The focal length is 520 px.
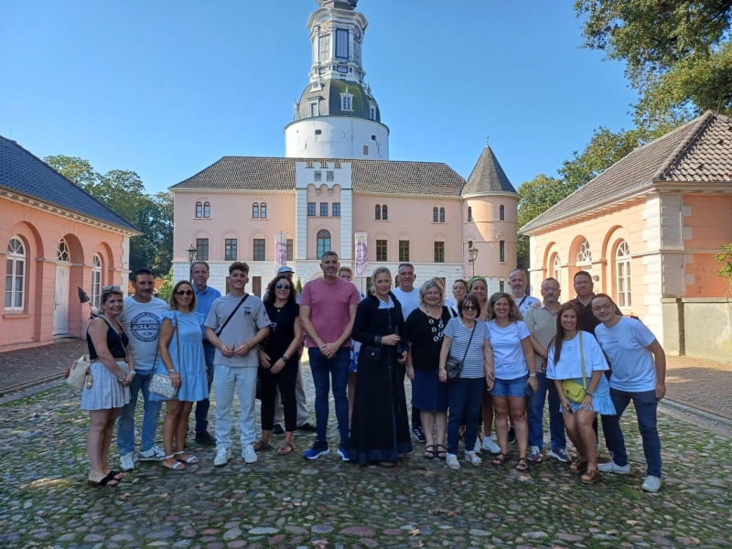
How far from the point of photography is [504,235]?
3928 cm

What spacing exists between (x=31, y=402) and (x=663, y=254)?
14473 millimetres

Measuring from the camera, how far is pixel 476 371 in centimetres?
505

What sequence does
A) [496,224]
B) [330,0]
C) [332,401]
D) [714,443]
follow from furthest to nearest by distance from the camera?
[330,0] > [496,224] > [332,401] > [714,443]

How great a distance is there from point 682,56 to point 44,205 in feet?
61.8

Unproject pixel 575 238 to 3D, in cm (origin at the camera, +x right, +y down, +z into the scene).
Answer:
(738, -127, 1822)

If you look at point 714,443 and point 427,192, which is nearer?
point 714,443

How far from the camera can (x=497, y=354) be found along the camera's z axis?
508 centimetres

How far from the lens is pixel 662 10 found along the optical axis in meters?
13.4

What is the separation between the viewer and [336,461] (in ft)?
16.7

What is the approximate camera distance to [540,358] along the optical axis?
5.39 m

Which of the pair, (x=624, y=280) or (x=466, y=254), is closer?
(x=624, y=280)

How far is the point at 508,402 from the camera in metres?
5.09

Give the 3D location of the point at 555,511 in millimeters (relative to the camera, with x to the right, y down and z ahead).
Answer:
(1455, 1820, 3975)

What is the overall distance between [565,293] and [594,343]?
15.4 meters

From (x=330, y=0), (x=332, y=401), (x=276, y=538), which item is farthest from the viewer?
(x=330, y=0)

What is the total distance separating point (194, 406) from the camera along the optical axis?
7910mm

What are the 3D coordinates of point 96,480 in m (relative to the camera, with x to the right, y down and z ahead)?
(-2.28, 1.74, 4.38)

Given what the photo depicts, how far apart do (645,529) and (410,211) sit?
3803cm

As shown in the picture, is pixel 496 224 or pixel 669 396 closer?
pixel 669 396

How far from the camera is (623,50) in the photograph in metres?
14.8

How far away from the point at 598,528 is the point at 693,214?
12.8m

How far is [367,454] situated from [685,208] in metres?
12.7
